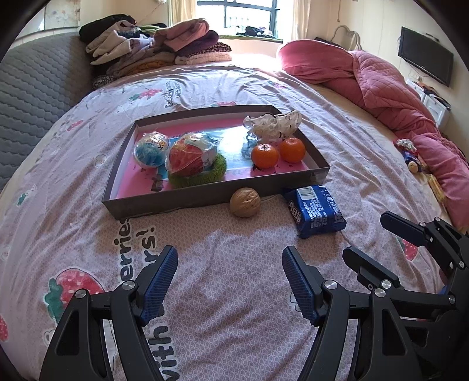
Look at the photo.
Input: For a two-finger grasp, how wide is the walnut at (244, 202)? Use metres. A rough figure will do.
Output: about 0.03 metres
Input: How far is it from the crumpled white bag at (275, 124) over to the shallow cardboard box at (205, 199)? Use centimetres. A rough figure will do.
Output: about 16 centimetres
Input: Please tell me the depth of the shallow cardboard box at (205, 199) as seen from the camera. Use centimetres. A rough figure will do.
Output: about 21 centimetres
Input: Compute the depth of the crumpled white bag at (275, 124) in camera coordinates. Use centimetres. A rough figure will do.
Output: about 25 centimetres
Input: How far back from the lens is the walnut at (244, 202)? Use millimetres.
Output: about 190 millimetres
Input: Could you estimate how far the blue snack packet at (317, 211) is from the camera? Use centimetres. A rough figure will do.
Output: about 18 centimetres
